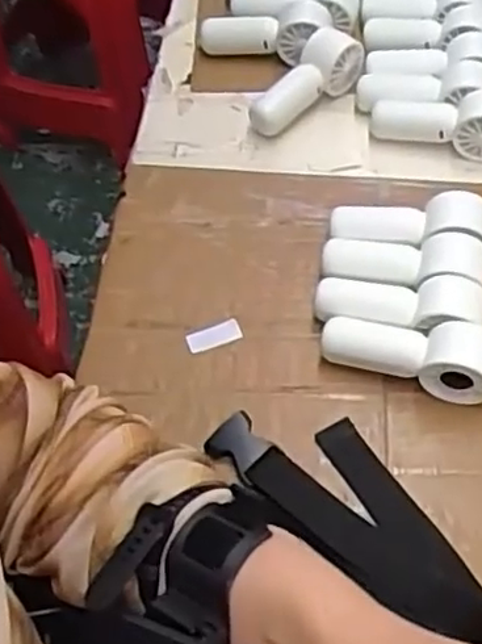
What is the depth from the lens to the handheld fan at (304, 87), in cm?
63.5
